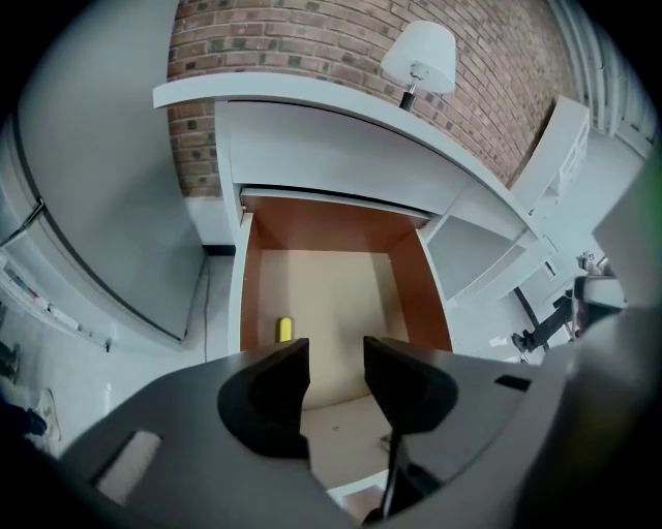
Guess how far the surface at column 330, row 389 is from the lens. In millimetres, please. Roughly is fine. 208
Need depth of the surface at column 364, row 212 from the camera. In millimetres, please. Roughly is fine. 213
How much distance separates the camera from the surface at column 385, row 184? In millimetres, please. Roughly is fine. 167
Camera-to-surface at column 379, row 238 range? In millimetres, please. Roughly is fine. 287
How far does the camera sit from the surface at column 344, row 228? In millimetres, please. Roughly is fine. 248
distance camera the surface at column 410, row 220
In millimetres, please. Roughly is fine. 244
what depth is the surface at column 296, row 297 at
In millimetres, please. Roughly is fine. 258
